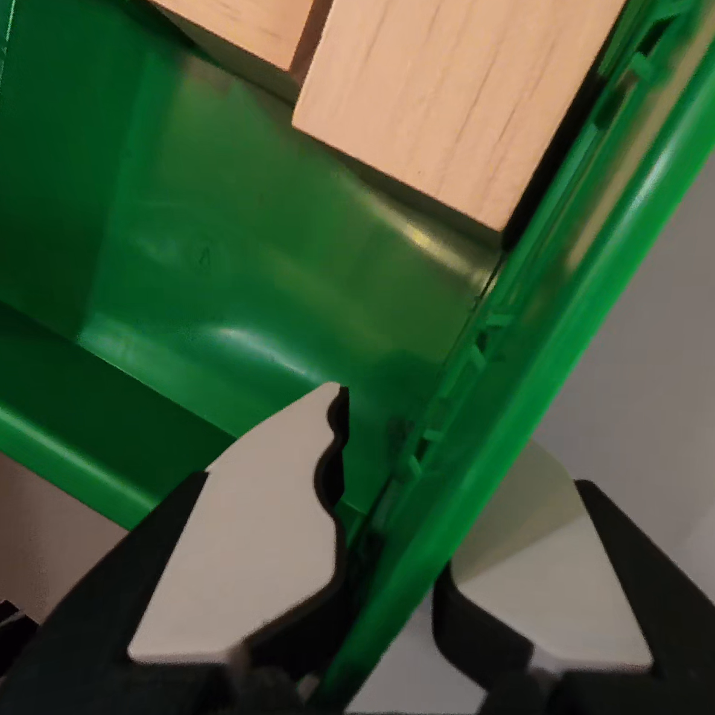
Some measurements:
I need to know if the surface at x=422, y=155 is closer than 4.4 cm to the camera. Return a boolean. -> false
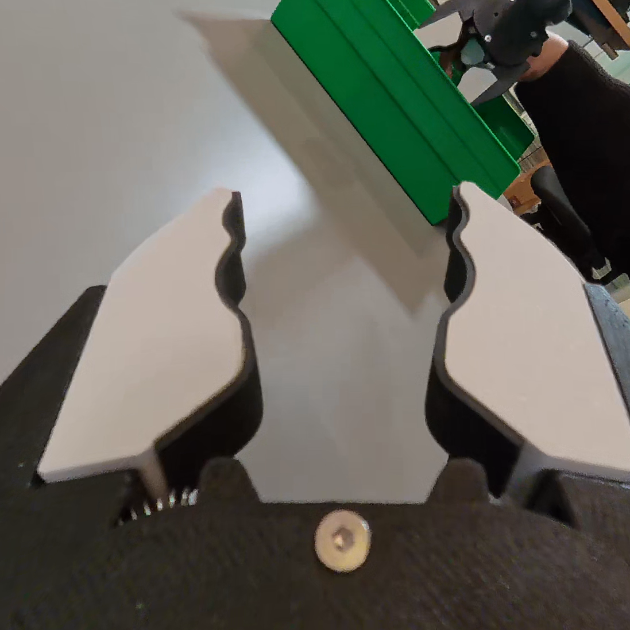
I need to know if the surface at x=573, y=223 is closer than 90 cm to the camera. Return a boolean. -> false
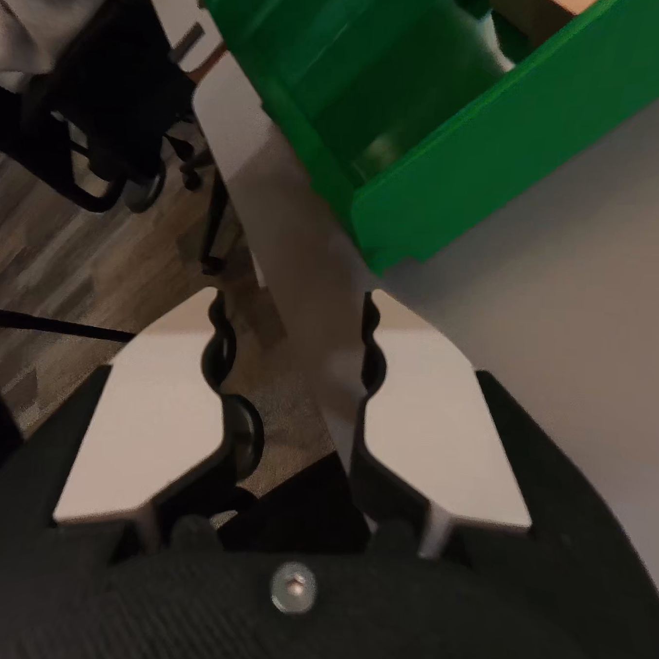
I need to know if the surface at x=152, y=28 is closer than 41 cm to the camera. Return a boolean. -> false
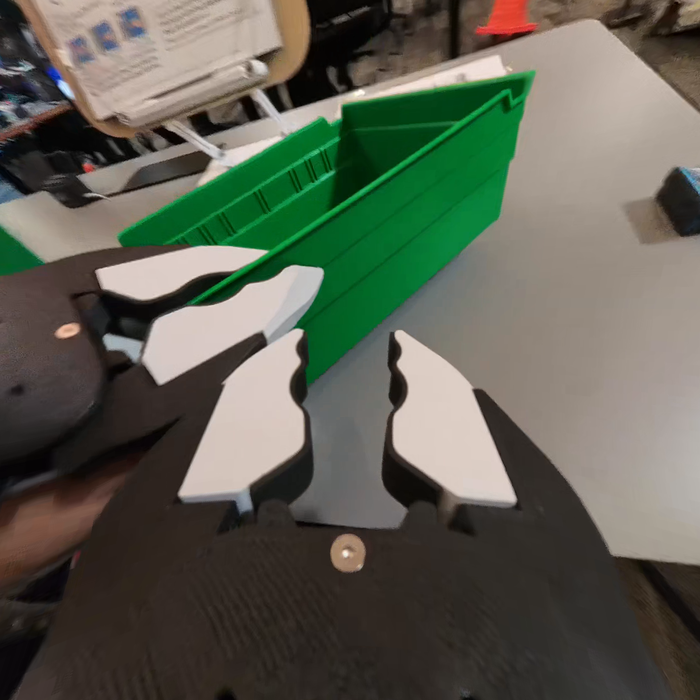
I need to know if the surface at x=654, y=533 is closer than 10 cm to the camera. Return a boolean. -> false
